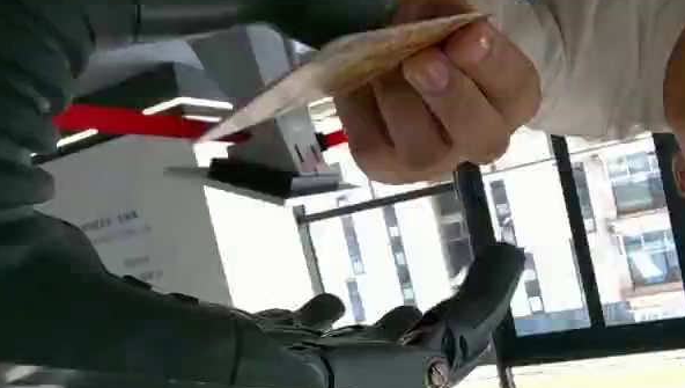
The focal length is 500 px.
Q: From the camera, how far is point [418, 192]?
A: Seen from the camera, point [418, 192] lies at a depth of 379.0 cm.
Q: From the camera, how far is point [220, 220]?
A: Seen from the camera, point [220, 220] lies at a depth of 330.7 cm.
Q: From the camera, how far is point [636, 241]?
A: Seen from the camera, point [636, 241] lies at a depth of 295.5 cm.
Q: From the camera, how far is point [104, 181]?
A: Seen from the camera, point [104, 181] lies at a depth of 351.2 cm.
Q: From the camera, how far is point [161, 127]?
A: Seen from the camera, point [161, 127] lies at a depth of 112.4 cm.
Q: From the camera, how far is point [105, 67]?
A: Seen from the camera, point [105, 67] lies at a depth of 313.4 cm.
